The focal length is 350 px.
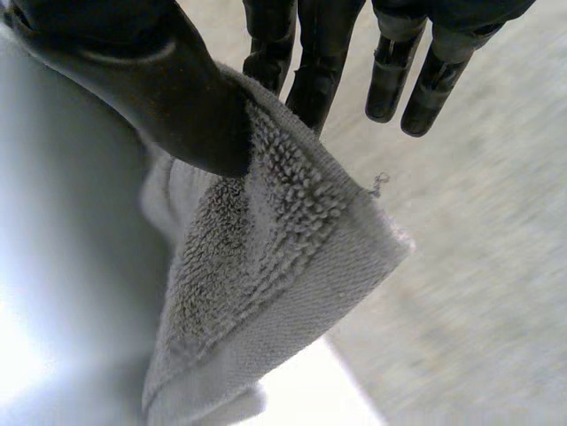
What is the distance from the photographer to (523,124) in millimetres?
521

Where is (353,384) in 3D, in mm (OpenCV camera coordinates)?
(121, 291, 579)

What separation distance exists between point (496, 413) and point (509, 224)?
0.274m

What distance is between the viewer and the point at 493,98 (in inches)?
21.32

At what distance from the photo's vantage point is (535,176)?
1.667 ft

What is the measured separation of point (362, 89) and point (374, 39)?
9.3 cm

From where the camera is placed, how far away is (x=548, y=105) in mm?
509

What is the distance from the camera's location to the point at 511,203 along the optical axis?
0.517 metres

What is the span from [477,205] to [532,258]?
0.105m

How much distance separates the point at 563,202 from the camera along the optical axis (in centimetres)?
49.1

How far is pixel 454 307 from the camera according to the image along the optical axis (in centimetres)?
53.5

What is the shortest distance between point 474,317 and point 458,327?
0.029 meters

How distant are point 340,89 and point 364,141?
0.114 m

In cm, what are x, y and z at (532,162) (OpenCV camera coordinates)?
(37.4, -7.0, 51.1)

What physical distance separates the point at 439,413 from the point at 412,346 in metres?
0.102

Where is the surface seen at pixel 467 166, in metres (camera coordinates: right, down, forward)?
(0.295, -0.069, 0.547)

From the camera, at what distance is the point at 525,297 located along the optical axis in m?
0.498

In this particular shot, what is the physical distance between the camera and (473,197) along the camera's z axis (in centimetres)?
53.9
